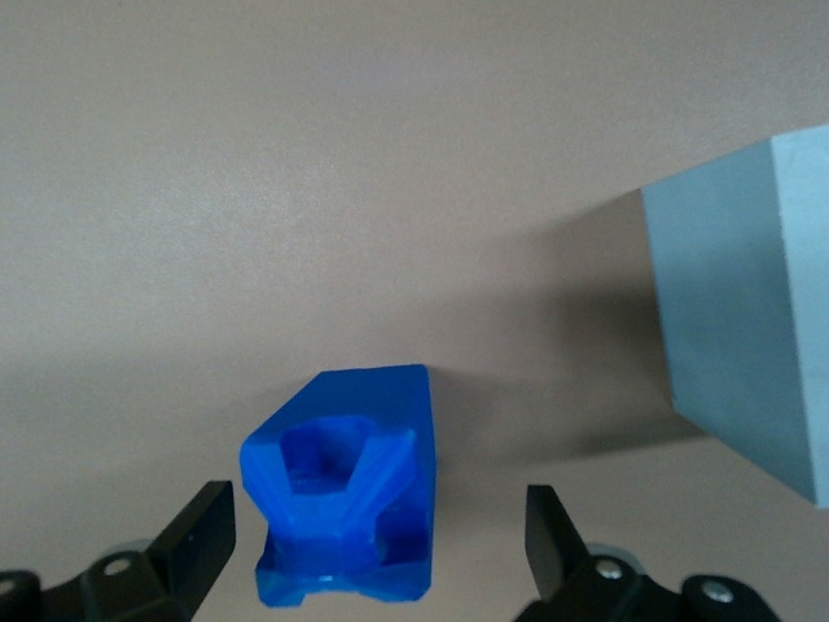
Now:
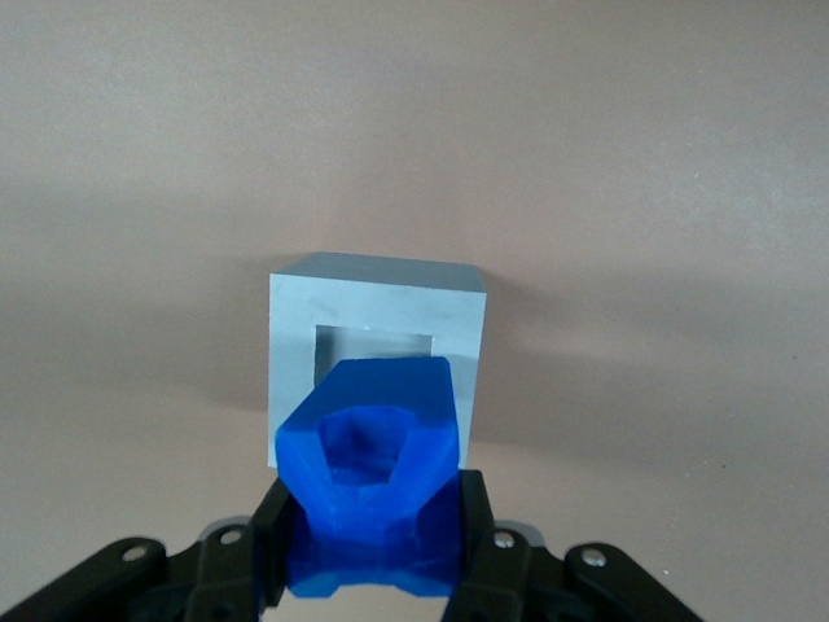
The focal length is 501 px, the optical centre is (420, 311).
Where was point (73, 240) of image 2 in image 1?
[288, 270]
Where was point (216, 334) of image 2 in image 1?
[516, 350]
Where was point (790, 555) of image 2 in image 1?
out of view
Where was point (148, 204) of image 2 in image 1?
[385, 187]
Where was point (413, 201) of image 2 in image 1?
[764, 72]
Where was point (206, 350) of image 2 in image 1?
[504, 378]
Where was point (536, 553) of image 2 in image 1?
on the gripper
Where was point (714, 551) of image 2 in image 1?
out of view
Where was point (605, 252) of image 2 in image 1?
out of view
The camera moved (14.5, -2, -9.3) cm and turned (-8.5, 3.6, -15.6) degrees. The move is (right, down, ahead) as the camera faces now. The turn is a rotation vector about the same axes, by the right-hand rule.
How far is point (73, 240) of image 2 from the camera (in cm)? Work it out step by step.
Same point in image 1: (288, 270)
Lens distortion: small
Without the rotation = (288, 270) rotated by (8.5, -3.6, 15.6) degrees = (277, 153)
Shift in x = 277 − 73 = 204 px
Pixels from centre = 277 − 420 = -143 px
Depth = (focal length × move right − pixels from centre × move ahead) / shift = (501 × 14.5 − (-143) × (-9.3)) / 204 = (7264.5 − 1329.9) / 204 = 5934.6 / 204 = 29.1 cm
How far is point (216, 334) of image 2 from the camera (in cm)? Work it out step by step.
Same point in image 1: (516, 350)
Lens distortion: small
Without the rotation = (516, 350) rotated by (8.5, -3.6, 15.6) degrees = (480, 296)
Shift in x = 480 − 216 = 264 px
Pixels from centre = 480 − 420 = 60 px
Depth = (focal length × move right − pixels from centre × move ahead) / shift = (501 × 14.5 − 60 × (-9.3)) / 264 = (7264.5 − (-558)) / 264 = 7822.5 / 264 = 29.6 cm
